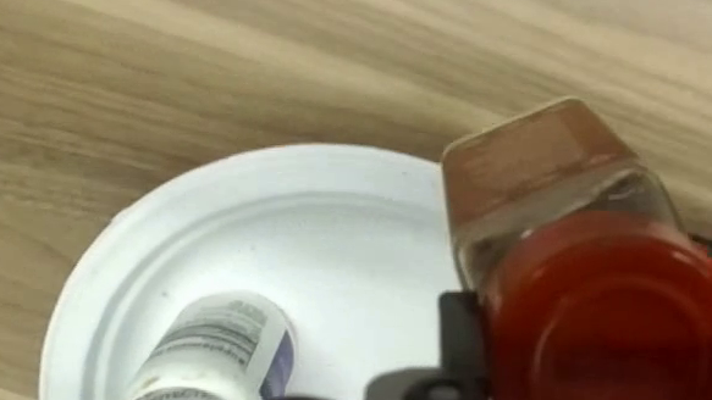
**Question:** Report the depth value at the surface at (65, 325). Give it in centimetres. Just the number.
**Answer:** 32.3

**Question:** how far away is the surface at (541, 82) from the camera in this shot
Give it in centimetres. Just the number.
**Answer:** 29.9

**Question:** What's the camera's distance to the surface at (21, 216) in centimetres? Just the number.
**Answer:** 33.4

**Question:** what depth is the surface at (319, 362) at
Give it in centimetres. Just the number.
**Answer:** 33.7

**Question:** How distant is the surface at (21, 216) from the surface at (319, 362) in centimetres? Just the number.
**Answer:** 11.9

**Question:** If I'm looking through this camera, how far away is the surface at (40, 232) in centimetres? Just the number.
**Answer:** 33.5

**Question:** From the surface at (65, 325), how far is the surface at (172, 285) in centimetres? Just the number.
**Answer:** 3.8

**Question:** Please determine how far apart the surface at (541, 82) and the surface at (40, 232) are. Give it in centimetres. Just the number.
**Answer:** 18.7

